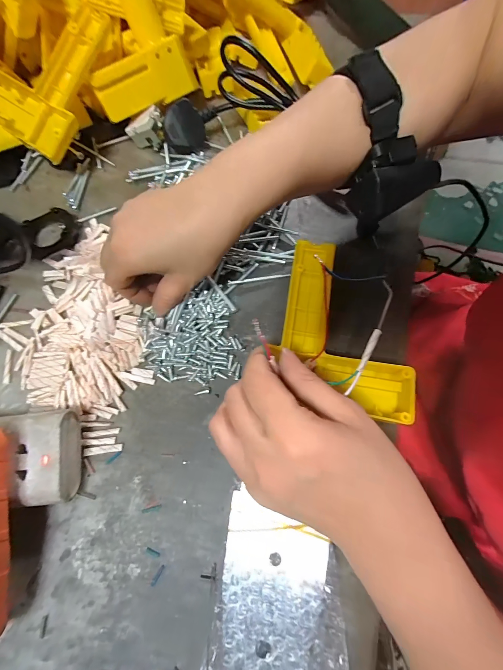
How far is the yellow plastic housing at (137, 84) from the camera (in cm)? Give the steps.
Edges: (97, 101), (188, 58)
Real size ≈ 11.3 cm
Size in the image = √((188 - 97)² + (101 - 58)²) = 101 px
Focal length ≈ 280 px
Depth = focal length × real size / size in the image = 280 × 11.3 / 101 = 31.3 cm
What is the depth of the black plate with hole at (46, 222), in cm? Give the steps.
Edges: (29, 244), (80, 224)
Real size ≈ 5.8 cm
Size in the image = √((80 - 29)² + (244 - 224)²) = 55 px
Depth = focal length × real size / size in the image = 280 × 5.8 / 55 = 29.5 cm
